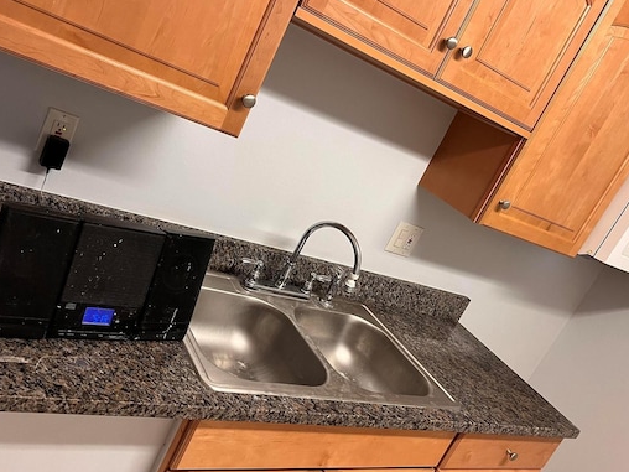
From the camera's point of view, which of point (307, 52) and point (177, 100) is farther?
point (307, 52)

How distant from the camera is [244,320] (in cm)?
159

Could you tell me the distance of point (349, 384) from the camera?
1.32m

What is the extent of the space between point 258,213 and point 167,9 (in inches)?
29.8

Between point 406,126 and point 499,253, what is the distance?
2.45ft

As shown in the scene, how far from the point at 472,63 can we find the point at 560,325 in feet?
5.47

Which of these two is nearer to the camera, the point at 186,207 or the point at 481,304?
the point at 186,207

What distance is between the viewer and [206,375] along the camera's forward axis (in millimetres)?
1107

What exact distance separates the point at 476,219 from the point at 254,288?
2.20 feet

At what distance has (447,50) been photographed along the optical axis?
4.26ft

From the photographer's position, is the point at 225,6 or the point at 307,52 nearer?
the point at 225,6

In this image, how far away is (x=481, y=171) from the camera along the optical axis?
5.43 feet

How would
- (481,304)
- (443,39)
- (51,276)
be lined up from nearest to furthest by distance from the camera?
1. (51,276)
2. (443,39)
3. (481,304)

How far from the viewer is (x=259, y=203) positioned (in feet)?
5.42

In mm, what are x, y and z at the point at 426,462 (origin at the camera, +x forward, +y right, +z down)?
(1434, 283, 573)

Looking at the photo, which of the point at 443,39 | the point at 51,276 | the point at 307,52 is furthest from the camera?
the point at 307,52

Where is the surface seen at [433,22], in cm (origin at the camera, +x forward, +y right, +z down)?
(127, 27, -48)

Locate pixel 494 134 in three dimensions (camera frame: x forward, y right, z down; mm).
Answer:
(1635, 525, -296)

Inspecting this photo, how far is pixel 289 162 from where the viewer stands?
1.64 metres

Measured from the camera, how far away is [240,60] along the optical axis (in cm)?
108

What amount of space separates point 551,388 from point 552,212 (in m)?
1.23

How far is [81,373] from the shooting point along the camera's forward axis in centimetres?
97

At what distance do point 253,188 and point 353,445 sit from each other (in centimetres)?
75
